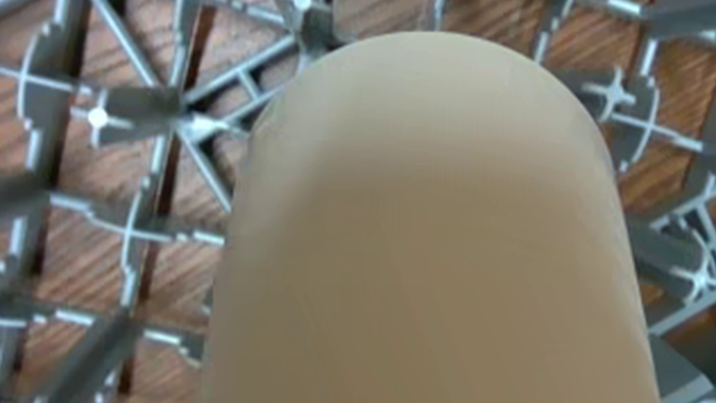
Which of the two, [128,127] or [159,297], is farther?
[159,297]

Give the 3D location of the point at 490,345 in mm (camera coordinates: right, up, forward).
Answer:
(14, -15, 75)

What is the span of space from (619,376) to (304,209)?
0.141ft

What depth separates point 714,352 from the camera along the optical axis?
0.238 meters

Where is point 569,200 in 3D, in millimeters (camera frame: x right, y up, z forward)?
(28, 0, 94)

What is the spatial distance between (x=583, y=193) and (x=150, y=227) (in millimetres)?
177

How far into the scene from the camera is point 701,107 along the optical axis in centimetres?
25.5

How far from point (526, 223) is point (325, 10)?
0.530 ft

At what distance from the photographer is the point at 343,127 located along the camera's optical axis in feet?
0.335

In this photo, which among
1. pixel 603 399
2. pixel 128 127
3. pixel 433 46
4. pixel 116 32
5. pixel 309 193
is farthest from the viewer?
pixel 116 32

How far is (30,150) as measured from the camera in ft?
0.804

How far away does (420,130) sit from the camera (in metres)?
0.099

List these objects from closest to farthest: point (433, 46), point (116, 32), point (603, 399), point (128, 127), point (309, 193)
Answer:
point (603, 399) → point (309, 193) → point (433, 46) → point (128, 127) → point (116, 32)

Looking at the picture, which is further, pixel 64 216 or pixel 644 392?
pixel 64 216

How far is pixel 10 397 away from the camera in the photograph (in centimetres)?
25.6

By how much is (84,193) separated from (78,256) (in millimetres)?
22

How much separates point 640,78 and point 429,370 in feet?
0.661

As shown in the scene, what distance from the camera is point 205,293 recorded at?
25.7 cm

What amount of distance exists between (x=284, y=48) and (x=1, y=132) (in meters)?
0.095

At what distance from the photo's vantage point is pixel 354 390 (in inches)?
2.87

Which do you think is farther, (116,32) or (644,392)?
(116,32)

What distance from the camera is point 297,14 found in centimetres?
23.8

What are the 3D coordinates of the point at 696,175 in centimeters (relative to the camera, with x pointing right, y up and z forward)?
(12.2, 0.9, 25.5)
